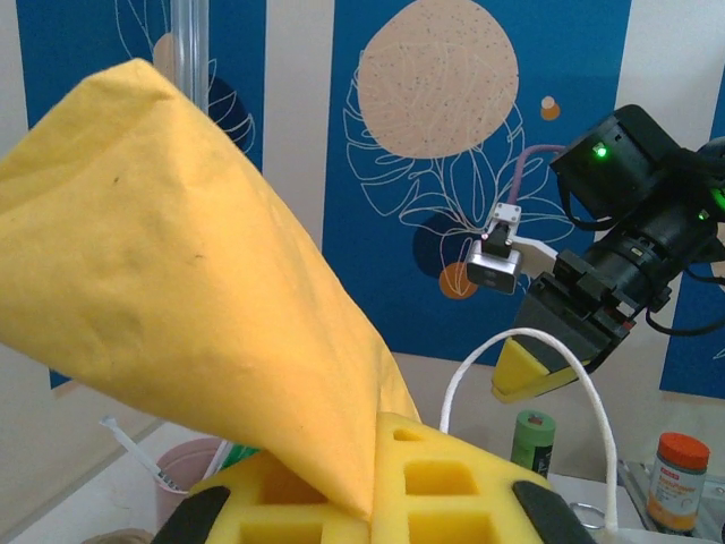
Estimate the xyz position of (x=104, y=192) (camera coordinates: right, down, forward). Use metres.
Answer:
(-0.041, -0.013, 0.071)

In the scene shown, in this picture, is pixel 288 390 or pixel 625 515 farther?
pixel 625 515

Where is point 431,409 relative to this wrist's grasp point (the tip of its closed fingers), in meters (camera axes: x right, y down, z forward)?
(0.113, 0.198, 0.656)

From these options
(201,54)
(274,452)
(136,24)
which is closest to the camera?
(274,452)

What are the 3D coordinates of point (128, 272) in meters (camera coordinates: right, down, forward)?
(-0.036, 0.000, 0.067)

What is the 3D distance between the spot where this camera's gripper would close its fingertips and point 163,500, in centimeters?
41.6

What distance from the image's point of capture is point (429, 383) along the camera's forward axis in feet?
2.439

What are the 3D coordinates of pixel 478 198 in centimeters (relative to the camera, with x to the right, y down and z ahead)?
(17.6, -11.0, 68.0)

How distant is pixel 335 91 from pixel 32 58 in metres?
0.389

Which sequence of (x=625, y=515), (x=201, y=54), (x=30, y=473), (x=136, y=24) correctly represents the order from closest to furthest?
(x=30, y=473)
(x=625, y=515)
(x=136, y=24)
(x=201, y=54)

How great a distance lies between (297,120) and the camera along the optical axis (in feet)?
2.366

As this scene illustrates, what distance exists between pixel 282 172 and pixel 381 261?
0.723 ft

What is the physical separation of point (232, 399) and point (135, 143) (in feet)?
0.144

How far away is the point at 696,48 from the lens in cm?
58.8

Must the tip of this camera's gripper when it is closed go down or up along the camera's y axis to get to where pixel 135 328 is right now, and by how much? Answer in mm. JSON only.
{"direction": "up", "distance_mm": 26}

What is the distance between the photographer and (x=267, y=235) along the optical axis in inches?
2.94

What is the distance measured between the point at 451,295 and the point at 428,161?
0.698 feet

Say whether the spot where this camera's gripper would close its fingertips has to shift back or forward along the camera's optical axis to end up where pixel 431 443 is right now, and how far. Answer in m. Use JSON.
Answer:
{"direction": "back", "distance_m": 0.018}

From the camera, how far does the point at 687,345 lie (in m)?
0.647

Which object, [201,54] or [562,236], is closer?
[562,236]

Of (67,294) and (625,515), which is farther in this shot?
(625,515)

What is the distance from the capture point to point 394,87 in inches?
26.78

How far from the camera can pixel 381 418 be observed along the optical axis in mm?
88

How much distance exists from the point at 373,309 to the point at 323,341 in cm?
67.3

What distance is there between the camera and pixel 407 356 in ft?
2.444

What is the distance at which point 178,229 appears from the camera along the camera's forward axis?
0.220 ft

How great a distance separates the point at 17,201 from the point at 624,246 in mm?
347
